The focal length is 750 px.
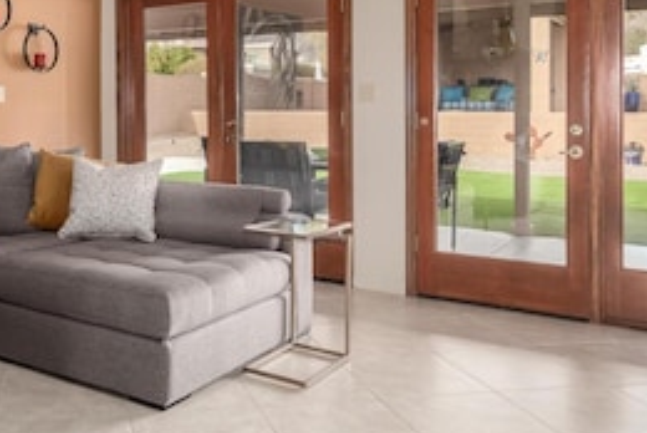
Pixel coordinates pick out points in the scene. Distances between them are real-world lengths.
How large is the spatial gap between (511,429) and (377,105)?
2.21 metres

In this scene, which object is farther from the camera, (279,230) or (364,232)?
(364,232)

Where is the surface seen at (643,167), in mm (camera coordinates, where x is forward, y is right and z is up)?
(4290, 1576, 286)

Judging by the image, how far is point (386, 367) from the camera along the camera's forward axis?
3.53 metres

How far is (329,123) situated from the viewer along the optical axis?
192 inches

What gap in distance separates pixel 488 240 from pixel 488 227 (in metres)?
0.07

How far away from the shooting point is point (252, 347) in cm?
335

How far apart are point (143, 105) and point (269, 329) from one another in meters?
2.64

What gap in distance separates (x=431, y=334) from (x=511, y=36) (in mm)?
1716

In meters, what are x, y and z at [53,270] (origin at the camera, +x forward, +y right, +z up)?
(3.01, -1.12, -0.23)

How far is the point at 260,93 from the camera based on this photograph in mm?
5087

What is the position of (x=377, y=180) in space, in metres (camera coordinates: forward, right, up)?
(4.74, 0.30, 0.24)

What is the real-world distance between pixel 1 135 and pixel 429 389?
304cm

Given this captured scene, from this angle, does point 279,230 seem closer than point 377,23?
Yes

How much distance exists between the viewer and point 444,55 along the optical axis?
456 centimetres

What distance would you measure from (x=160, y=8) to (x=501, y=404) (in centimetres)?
355

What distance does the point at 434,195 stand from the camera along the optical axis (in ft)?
15.4

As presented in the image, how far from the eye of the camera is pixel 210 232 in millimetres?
3708

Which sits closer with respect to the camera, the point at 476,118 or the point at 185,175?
the point at 476,118

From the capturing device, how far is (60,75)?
5064 millimetres

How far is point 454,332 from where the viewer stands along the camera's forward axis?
4.14 meters

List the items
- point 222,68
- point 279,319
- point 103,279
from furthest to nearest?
point 222,68, point 279,319, point 103,279

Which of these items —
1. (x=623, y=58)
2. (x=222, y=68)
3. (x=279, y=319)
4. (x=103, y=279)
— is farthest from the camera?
(x=222, y=68)
